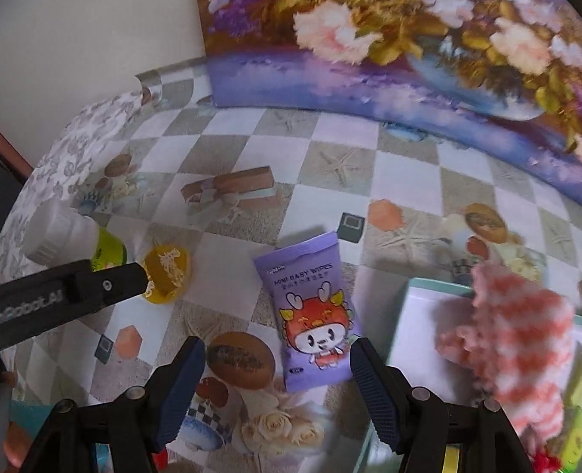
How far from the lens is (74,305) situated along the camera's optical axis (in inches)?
2.71

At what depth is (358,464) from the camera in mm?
103

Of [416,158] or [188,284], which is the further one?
[416,158]

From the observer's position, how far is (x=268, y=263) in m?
0.188

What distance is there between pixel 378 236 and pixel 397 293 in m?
0.047

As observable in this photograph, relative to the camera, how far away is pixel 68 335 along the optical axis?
0.189 meters

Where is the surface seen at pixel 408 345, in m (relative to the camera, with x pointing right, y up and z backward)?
(0.082, -0.072, -0.158)

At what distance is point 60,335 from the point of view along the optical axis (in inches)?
7.47

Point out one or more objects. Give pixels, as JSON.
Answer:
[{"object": "pink-and-white fluffy cloth", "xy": [516, 333]}, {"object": "flower painting", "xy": [421, 45]}, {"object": "teal tray", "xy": [399, 311]}]

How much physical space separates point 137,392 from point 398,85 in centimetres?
31.2

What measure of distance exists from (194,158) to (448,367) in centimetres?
30.8

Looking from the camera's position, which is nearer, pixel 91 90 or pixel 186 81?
pixel 186 81

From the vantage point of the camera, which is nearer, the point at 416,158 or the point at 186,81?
the point at 416,158

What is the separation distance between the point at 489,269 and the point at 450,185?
0.108 meters

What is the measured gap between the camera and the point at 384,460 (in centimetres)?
10.4

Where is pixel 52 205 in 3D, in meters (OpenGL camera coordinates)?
(-0.168, 0.029, -0.131)

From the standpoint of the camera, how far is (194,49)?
1.095ft

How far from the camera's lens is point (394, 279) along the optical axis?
0.604 ft
